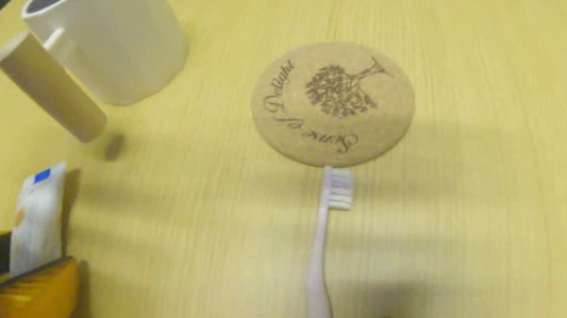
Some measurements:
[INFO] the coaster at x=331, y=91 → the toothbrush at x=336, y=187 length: 64 mm
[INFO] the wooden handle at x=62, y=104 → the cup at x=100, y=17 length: 54 mm
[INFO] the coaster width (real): 91 mm
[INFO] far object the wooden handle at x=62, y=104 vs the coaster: the coaster
